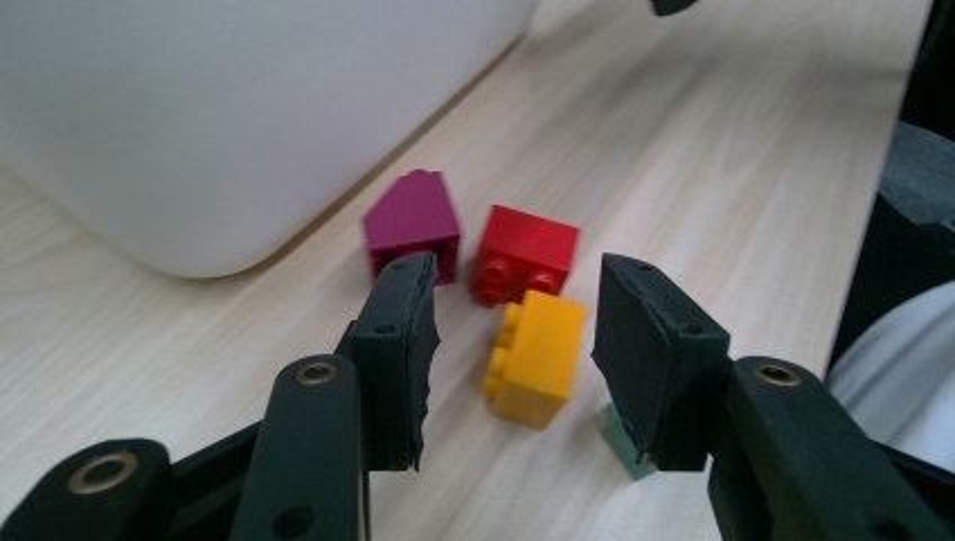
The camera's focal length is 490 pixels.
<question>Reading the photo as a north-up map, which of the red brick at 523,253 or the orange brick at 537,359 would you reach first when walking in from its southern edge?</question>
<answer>the orange brick</answer>
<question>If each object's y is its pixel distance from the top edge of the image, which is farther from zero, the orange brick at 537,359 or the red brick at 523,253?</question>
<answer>the orange brick</answer>
